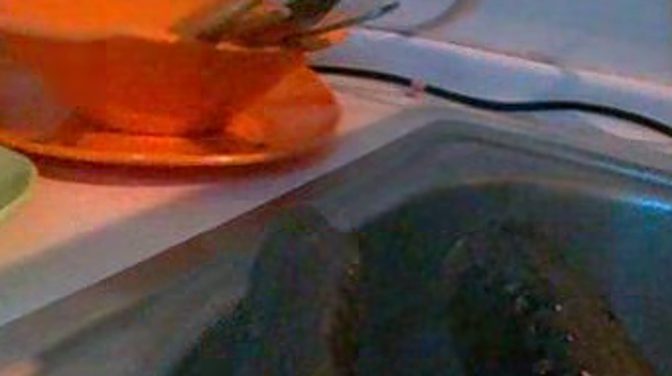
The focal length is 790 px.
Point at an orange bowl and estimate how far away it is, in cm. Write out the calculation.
Position in the image: (97, 38)
Opposite edges: (14, 55), (302, 55)
Size in pixels = 302 − 14 = 288 px
Real size ≈ 12.7 cm
Distance = focal length × real size / size in pixels = 790 × 12.7 / 288 = 34.8 cm
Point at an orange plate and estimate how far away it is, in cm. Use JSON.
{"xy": [294, 113], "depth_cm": 43.4}
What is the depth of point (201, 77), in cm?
35.4
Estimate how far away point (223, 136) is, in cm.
40.0
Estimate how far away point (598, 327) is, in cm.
7.2
